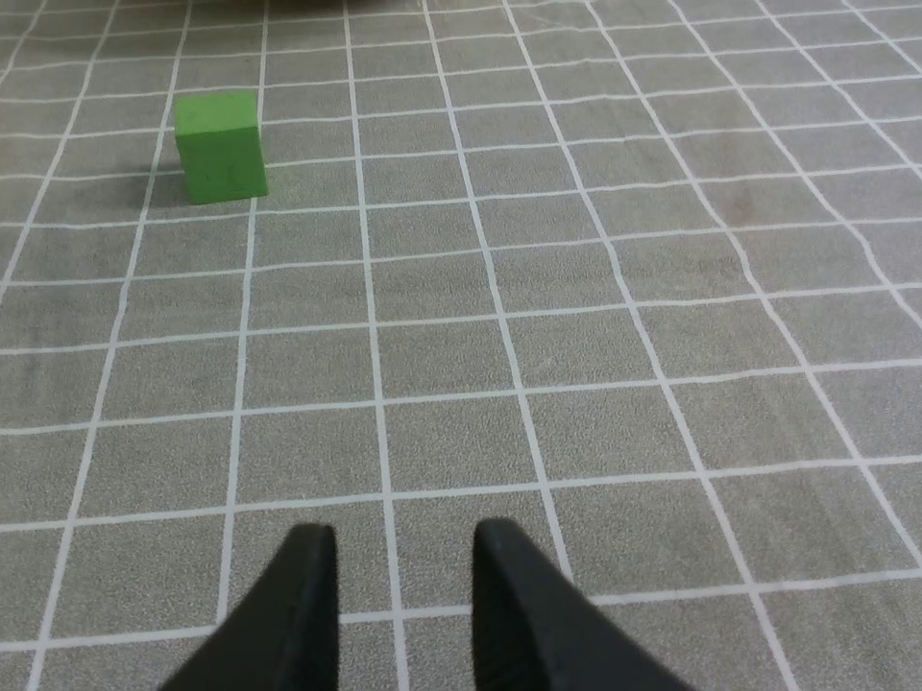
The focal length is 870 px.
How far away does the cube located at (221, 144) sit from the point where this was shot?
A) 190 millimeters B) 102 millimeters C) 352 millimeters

C

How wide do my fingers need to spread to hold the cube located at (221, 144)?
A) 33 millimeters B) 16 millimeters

A

